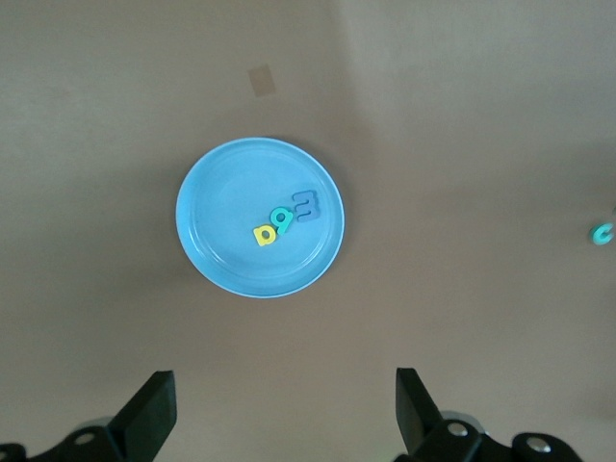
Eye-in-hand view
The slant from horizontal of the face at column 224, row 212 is 2 degrees.
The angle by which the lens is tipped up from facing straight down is 19 degrees.
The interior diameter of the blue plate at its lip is 187 mm.
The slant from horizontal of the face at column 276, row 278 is 25 degrees.
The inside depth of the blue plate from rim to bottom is 19 mm.
